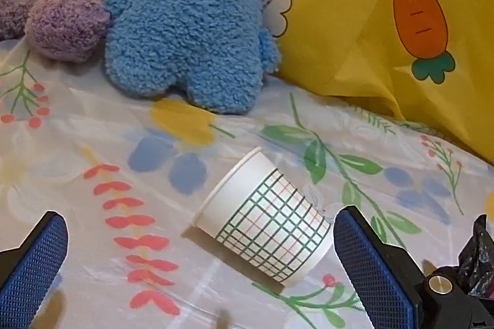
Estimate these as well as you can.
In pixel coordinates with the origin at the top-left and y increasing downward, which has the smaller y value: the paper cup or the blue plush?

the blue plush

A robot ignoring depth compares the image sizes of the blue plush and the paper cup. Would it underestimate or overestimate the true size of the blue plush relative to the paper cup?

underestimate

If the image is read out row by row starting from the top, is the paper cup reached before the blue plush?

no

